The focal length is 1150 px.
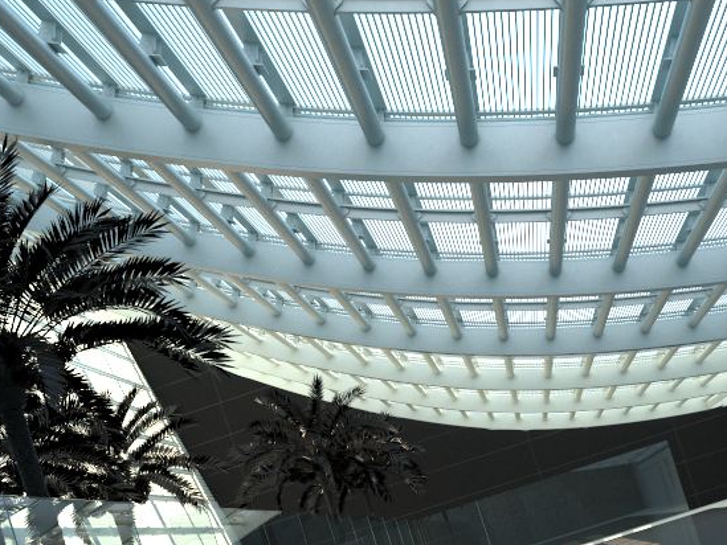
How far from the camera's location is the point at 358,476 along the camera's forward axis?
38596 mm

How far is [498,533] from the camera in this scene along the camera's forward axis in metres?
40.0

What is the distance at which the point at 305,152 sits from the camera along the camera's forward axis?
12.4 m

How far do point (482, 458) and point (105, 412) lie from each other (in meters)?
28.6

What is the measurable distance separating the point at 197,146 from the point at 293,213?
4.60 metres

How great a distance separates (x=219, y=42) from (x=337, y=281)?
849 centimetres

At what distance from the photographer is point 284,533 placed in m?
18.5

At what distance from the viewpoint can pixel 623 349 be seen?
77.2 ft

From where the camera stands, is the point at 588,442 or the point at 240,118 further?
the point at 588,442

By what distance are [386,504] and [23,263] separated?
105 ft

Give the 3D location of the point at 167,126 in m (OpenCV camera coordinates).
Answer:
(-2.01, -1.45, 12.71)

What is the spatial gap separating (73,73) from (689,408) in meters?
32.9

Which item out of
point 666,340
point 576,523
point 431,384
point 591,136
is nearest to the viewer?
point 591,136

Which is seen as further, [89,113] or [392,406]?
[392,406]

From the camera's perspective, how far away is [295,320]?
2466 cm

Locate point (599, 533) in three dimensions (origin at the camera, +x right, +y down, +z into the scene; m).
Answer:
(8.29, 9.01, 39.49)

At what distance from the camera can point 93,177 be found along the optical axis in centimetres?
1615

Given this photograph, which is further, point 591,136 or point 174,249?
point 174,249

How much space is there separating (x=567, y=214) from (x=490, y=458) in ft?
91.5

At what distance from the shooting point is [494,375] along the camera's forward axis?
29.9 metres

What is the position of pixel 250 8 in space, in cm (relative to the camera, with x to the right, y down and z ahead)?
(-85, -196, 962)

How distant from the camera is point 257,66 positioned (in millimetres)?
11101

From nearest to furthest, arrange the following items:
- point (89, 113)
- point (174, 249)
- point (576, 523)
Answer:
point (89, 113), point (174, 249), point (576, 523)
